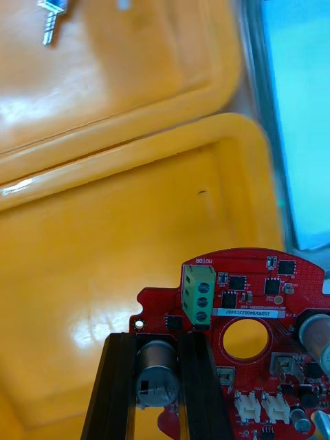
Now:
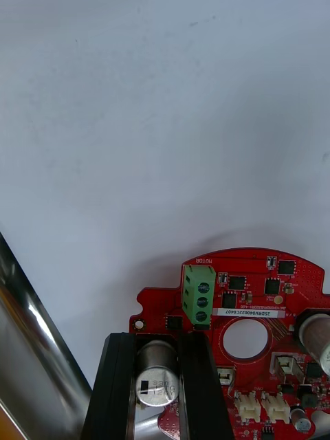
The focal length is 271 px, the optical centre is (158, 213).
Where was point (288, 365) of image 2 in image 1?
moved
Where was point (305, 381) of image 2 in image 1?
moved
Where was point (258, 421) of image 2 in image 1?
moved
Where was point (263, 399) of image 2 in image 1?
moved
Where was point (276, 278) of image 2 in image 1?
moved
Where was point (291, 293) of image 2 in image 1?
moved
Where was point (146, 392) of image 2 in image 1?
moved
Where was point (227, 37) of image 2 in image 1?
out of view
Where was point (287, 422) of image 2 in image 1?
moved
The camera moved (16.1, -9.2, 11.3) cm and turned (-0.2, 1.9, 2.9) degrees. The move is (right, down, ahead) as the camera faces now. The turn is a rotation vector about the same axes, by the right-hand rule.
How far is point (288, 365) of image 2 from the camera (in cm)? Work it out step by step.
Match in image 1: it moved, so can't triangulate
Estimated depth ≈ 11.2 cm
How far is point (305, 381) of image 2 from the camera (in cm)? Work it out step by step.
Match in image 1: it moved, so can't triangulate
Estimated depth ≈ 11.2 cm
